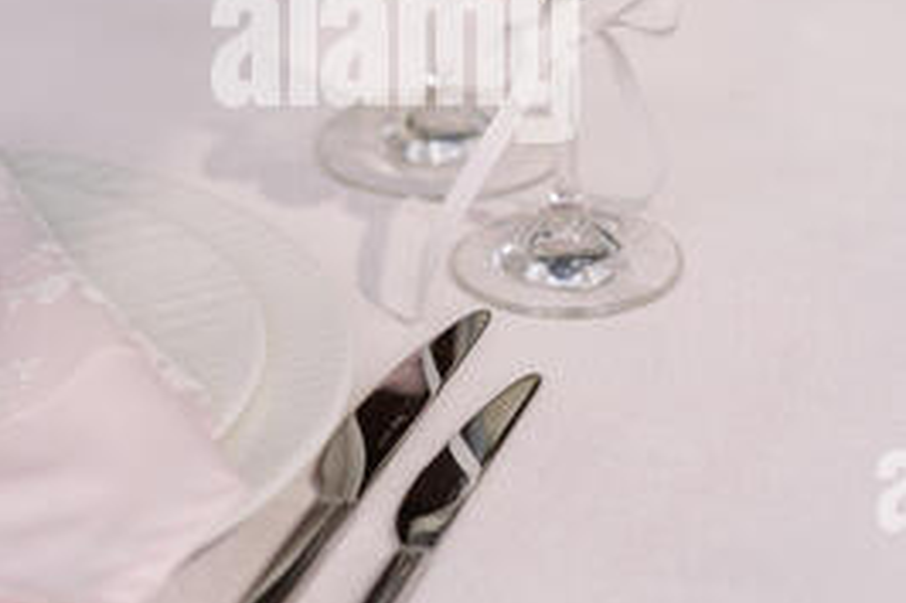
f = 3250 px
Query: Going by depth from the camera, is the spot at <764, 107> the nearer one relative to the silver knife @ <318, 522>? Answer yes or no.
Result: No
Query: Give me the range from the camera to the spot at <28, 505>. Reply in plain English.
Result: I'd estimate 0.756 m.
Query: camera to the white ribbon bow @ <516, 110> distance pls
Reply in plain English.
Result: The camera is 0.899 m from the white ribbon bow @ <516, 110>.
